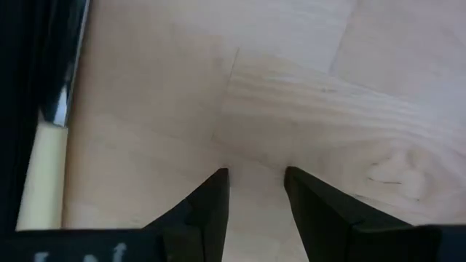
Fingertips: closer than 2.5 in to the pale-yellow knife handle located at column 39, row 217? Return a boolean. False
